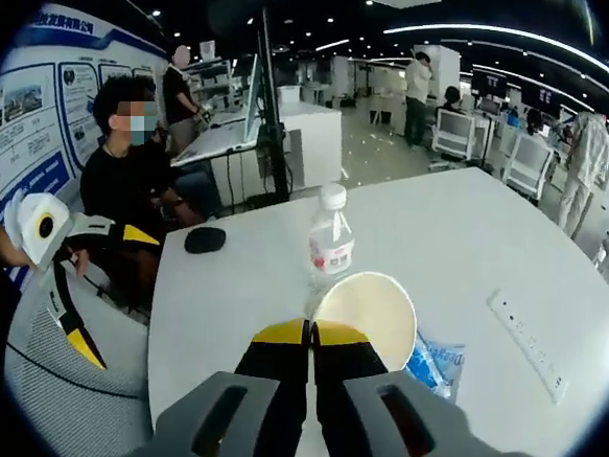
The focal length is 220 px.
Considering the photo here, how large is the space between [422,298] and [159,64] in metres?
4.157

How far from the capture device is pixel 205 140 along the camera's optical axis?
69.2 centimetres

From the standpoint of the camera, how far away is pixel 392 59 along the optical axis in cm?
417.3

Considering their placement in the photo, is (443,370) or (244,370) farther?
(443,370)

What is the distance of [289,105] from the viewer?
239.2cm

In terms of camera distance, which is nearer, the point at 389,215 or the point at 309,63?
the point at 389,215

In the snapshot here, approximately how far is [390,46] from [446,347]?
6.511m

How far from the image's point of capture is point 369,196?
572mm

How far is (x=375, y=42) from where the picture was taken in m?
4.095

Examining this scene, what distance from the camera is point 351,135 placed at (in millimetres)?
3755

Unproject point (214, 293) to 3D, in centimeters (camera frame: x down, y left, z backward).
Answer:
(11.3, 15.7, -35.3)

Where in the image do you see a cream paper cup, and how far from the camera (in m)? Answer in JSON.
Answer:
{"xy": [367, 313], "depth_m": 0.145}

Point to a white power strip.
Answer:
(531, 344)

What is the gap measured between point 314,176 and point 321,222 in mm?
1838

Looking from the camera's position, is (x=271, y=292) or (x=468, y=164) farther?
(x=468, y=164)

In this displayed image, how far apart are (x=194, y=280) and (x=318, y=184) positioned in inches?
72.05

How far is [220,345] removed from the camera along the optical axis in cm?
27.6

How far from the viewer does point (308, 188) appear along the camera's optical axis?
2.086m

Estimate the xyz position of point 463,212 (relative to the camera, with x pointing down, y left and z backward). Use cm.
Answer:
(-4.1, -42.9, -48.8)
